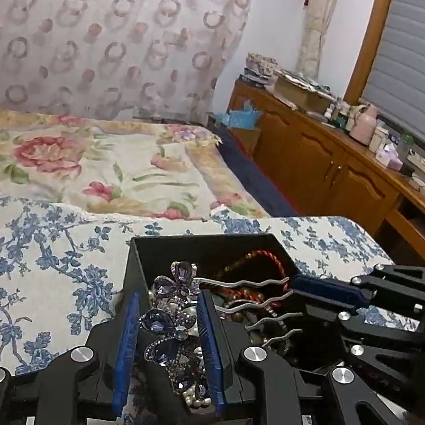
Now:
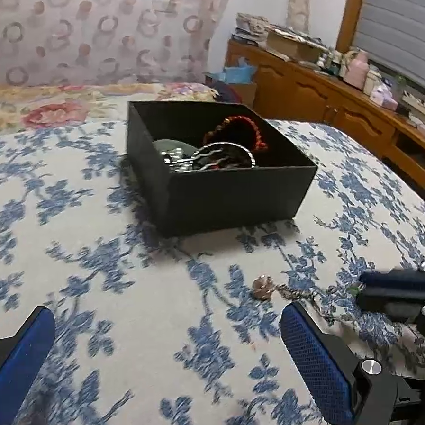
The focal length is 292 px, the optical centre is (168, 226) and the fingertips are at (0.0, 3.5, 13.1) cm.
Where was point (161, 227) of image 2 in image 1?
[163, 420]
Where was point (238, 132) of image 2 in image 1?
[259, 267]
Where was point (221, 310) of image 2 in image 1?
out of view
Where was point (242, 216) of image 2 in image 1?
[252, 405]
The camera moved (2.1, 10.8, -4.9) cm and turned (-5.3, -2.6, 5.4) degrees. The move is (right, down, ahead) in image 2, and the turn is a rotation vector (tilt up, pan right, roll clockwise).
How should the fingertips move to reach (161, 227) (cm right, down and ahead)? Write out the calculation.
Same point in image 1: (163, 420)
Lens distortion: too large to triangulate
Estimated depth ≈ 20.6 cm
Right of the camera = (x − centre x) × depth ÷ focal length = (161 − 168) × 20.6 ÷ 292 = -0.5 cm
Down from the camera = (y − centre y) × depth ÷ focal length = (227 − 226) × 20.6 ÷ 292 = 0.1 cm
Offset = (right, down, depth) − fingertips = (-0.5, 0.1, 20.6) − (0.0, 3.5, 13.1) = (-0.5, -3.4, 7.5) cm
Between the fingers? no
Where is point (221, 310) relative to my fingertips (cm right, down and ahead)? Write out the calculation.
Same point in image 1: out of view, so can't triangulate
Estimated depth ≈ 17.3 cm
Right of the camera ≈ 3.3 cm
Down from the camera ≈ 5.2 cm
Offset = (right, down, depth) − fingertips = (3.3, 5.2, 17.3) − (0.0, 3.5, 13.1) = (3.3, 1.7, 4.2) cm
Between the fingers? no
